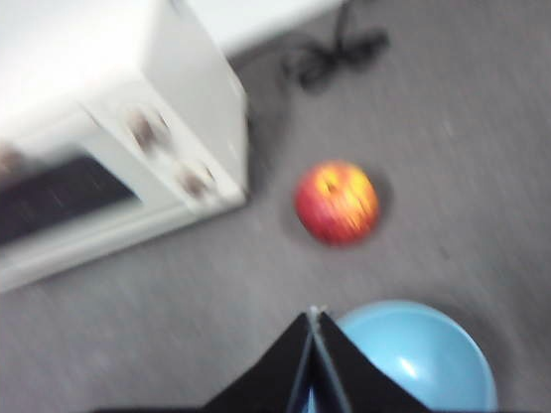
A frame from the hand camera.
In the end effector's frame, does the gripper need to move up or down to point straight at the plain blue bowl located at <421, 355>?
In the tool frame, the vertical direction toward the plain blue bowl located at <421, 355> is down.
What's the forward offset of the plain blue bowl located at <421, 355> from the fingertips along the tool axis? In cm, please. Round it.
16 cm ahead.
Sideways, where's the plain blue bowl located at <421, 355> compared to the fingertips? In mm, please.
For the plain blue bowl located at <421, 355>: 79 mm to the right.
